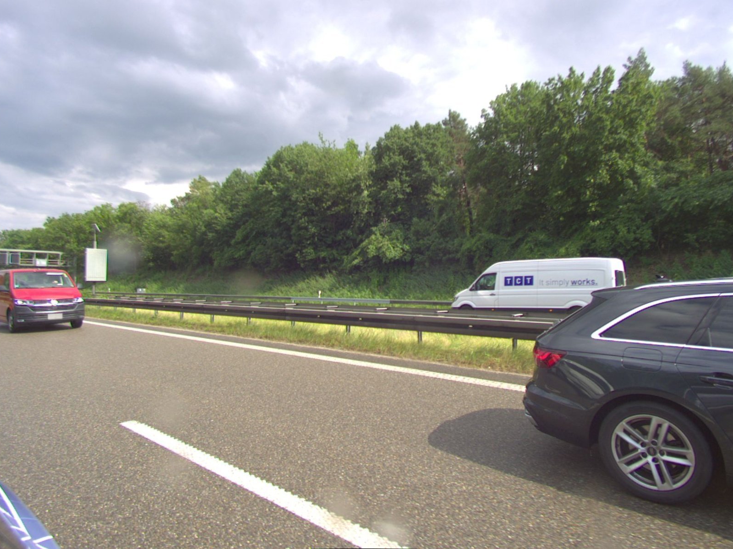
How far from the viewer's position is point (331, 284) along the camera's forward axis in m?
47.0

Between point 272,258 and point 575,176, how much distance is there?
3470 cm

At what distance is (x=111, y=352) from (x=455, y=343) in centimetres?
759

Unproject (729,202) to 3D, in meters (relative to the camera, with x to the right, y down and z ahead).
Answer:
(21.48, -4.14, 26.98)

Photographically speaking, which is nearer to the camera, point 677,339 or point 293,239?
point 677,339

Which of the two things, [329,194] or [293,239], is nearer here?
[329,194]

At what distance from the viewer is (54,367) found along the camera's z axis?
853cm

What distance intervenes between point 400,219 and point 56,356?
39379 mm

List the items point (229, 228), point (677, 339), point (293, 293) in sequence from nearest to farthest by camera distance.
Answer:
point (677, 339) < point (293, 293) < point (229, 228)

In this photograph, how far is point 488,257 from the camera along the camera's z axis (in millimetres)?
37287

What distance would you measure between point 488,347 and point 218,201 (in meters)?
64.4

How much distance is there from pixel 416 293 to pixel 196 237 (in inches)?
1554

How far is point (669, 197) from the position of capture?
96.0ft

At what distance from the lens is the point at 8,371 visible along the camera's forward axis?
316 inches

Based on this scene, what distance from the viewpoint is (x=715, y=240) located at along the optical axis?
3131cm

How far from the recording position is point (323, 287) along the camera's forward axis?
4738cm

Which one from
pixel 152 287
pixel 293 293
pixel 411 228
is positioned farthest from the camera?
pixel 152 287

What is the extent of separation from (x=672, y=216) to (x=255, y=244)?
44944 millimetres

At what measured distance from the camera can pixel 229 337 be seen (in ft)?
40.1

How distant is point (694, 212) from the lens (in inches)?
1121

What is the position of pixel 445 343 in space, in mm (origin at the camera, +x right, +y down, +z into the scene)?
(1622, 1379, 9415)

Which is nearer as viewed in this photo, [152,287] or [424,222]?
[424,222]

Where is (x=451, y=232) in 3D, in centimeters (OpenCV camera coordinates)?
(745, -359, 4032)
